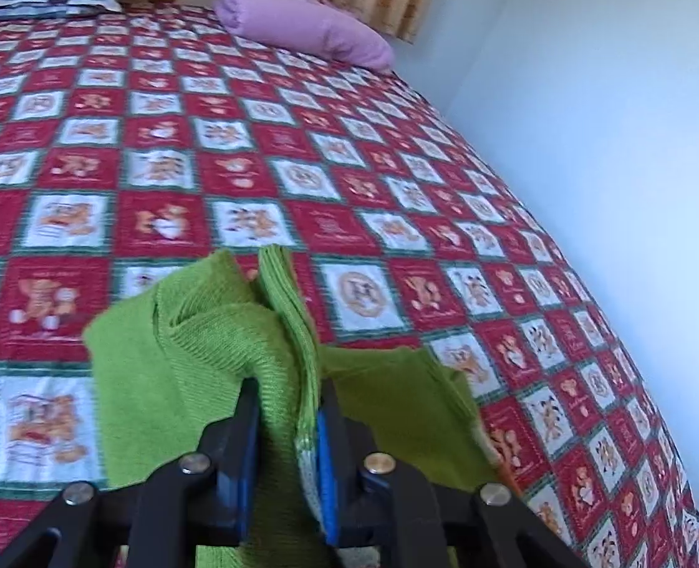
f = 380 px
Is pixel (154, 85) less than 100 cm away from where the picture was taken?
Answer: yes
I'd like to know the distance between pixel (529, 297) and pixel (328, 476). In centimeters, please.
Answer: 54.4 cm
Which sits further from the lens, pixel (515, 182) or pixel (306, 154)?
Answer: pixel (515, 182)
